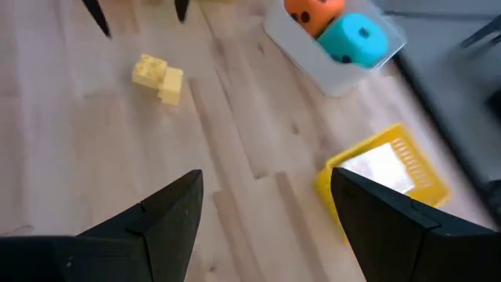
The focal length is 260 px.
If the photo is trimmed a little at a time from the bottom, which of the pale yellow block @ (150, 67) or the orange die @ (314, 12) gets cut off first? the pale yellow block
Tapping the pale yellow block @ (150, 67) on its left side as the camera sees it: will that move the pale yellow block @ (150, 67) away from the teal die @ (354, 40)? no
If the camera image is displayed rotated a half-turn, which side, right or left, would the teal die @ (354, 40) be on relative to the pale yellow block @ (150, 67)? left
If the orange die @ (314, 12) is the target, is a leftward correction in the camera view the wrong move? yes
